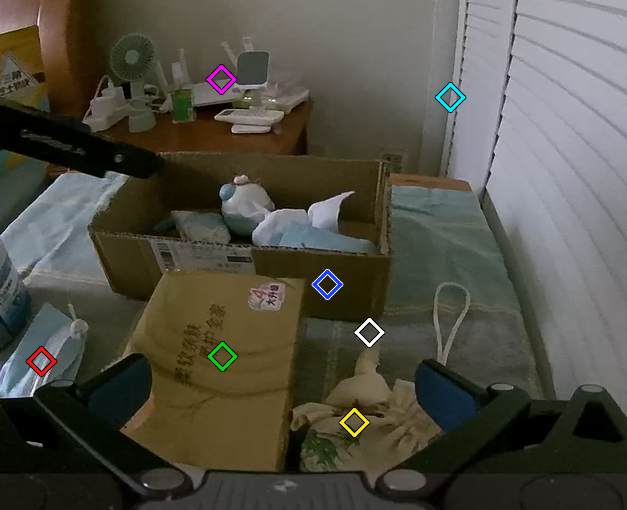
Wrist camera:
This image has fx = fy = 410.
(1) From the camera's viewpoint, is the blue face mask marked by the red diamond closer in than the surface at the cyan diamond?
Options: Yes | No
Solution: Yes
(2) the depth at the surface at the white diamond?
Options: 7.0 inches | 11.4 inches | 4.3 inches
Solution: 11.4 inches
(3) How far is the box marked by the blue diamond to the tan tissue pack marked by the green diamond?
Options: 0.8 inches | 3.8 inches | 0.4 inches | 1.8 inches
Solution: 3.8 inches
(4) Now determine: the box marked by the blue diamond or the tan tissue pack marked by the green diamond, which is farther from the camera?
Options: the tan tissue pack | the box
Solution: the box
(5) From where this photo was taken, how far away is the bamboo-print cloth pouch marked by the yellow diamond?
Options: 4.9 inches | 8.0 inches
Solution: 8.0 inches
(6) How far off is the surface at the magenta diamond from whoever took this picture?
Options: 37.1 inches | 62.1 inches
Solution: 37.1 inches
